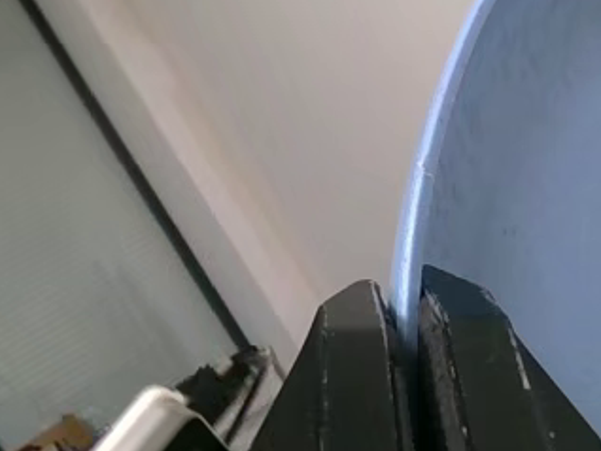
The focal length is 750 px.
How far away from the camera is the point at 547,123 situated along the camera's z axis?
125 mm

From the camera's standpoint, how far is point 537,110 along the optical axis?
0.123 metres

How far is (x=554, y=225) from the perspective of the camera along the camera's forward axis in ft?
0.409

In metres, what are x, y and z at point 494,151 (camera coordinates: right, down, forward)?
(0.031, -0.012, 0.118)

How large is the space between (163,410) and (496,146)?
19.2 centimetres

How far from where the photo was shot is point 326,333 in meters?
0.077

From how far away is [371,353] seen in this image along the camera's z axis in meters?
0.073

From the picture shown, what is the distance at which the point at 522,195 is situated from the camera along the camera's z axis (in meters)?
0.122

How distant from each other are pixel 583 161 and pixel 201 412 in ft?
0.661

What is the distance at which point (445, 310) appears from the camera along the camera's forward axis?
0.079 meters

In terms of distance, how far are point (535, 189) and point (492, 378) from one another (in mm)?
61

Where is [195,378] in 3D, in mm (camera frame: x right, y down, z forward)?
(-43, 62, 301)

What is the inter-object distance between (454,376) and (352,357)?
0.010 m

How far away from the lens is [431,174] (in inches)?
3.54

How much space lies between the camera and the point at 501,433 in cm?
6.5

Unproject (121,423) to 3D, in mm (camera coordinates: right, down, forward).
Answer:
(-65, 73, 271)
